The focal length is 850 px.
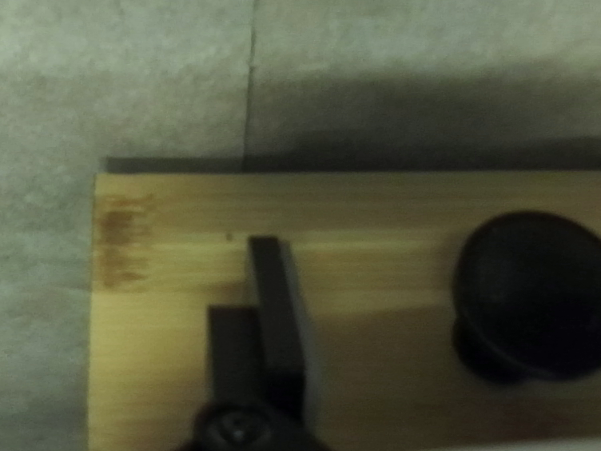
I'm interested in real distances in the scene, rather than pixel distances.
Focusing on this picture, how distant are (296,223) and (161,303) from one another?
0.032 m

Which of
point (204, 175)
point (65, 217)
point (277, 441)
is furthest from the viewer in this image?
point (65, 217)

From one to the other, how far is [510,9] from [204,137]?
63 mm

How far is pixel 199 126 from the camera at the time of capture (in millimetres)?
175

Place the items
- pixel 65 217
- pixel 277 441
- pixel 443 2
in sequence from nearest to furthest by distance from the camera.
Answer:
pixel 277 441 < pixel 443 2 < pixel 65 217

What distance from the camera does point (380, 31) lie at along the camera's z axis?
156 mm

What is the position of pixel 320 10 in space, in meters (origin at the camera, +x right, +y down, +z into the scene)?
(0.003, -0.037, 0.149)

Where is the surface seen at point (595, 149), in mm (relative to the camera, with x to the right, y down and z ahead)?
(64, -17, 201)

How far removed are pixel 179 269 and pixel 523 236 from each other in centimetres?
6.6

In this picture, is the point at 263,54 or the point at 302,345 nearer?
the point at 302,345

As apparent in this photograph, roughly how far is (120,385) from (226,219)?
4.0 centimetres

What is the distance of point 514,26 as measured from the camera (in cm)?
15.9

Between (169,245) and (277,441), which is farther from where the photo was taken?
(169,245)

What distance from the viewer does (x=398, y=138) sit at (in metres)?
0.189

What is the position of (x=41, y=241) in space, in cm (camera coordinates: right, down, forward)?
(-6.6, 0.4, 21.3)

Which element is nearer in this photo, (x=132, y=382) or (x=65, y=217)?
(x=132, y=382)

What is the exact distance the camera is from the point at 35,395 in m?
0.327

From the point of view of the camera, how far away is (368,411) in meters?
0.160

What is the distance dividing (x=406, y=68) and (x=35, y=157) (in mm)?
79

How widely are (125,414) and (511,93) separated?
98mm

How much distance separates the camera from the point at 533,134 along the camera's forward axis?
192 millimetres

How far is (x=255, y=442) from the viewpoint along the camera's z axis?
0.337 feet

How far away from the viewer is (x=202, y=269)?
0.168 m
